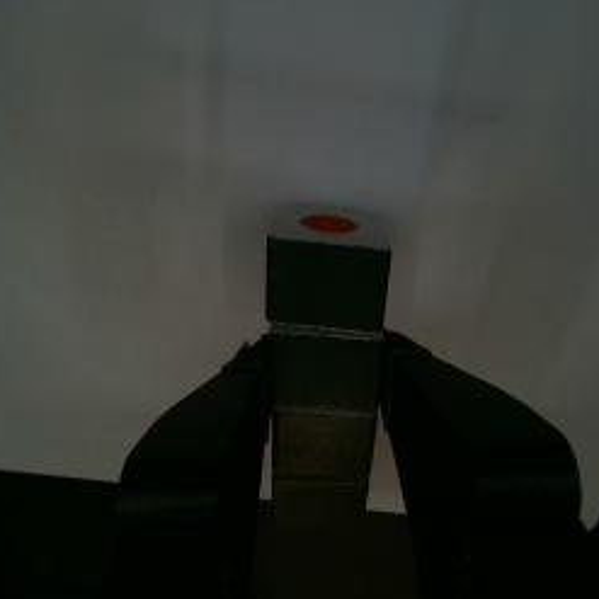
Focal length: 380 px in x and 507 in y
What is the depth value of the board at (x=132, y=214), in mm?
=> 145 mm.
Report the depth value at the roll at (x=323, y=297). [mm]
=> 119 mm.
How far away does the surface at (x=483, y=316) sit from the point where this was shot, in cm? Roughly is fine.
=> 16 cm.
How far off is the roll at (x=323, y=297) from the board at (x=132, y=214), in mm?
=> 80 mm.
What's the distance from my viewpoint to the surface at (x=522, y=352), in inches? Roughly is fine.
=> 6 in.
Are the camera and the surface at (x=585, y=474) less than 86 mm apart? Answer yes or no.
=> No.
